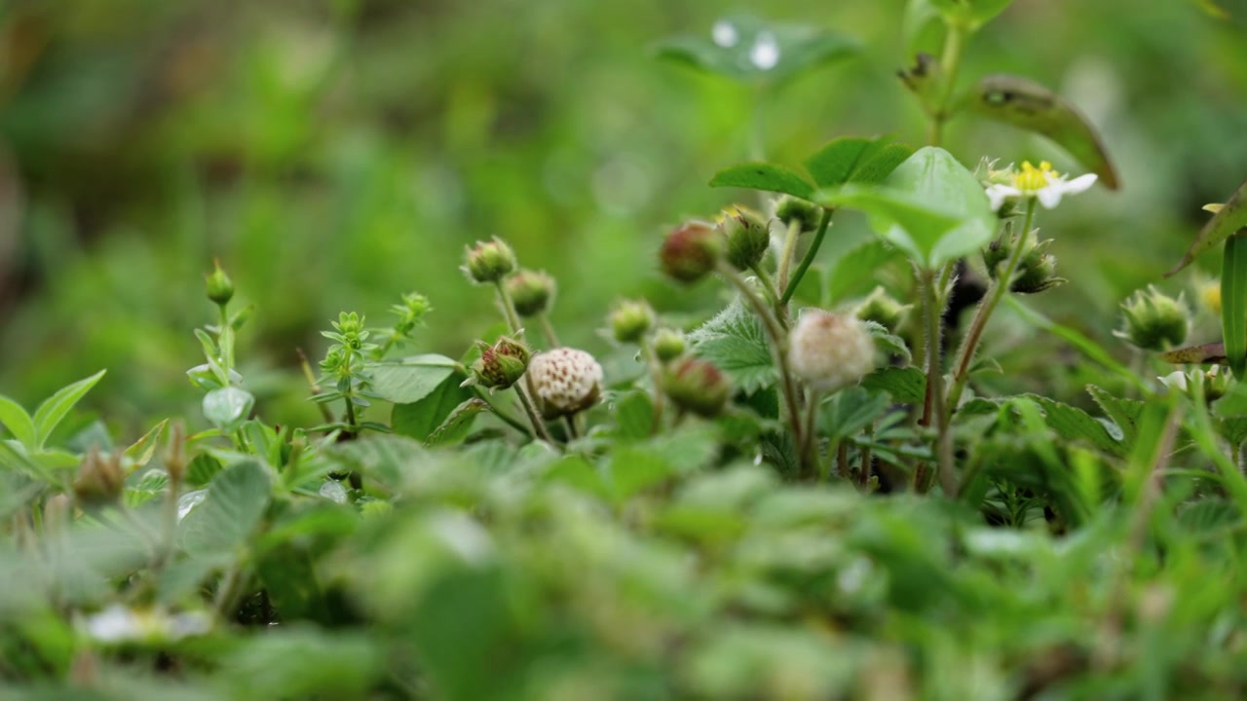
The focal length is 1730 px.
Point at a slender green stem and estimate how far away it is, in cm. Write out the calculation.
Pixel: (985, 312)
Edges: (945, 412), (1033, 198)
Size in pixels = sqrt((1033 - 945)**2 + (412 - 198)**2) = 231 px
True size ~ 3.2 cm
Distance from the camera = focal length * true size / size in pixels = 1730 * 3.2 / 231 = 24.0 cm
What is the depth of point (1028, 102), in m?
0.262
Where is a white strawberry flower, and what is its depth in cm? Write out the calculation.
Pixel: (1034, 185)
Edges: (987, 186), (1094, 182)
Size in pixels = sqrt((1094 - 987)**2 + (186 - 182)**2) = 107 px
True size ~ 1.5 cm
Distance from the camera = focal length * true size / size in pixels = 1730 * 1.5 / 107 = 24.3 cm
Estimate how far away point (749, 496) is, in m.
0.192
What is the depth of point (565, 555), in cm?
17.7
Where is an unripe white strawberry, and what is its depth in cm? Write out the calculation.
Pixel: (829, 350)
Edges: (788, 338), (873, 362)
Size in pixels = sqrt((873 - 788)**2 + (362 - 338)**2) = 88 px
True size ~ 1.1 cm
Distance from the camera = focal length * true size / size in pixels = 1730 * 1.1 / 88 = 21.6 cm
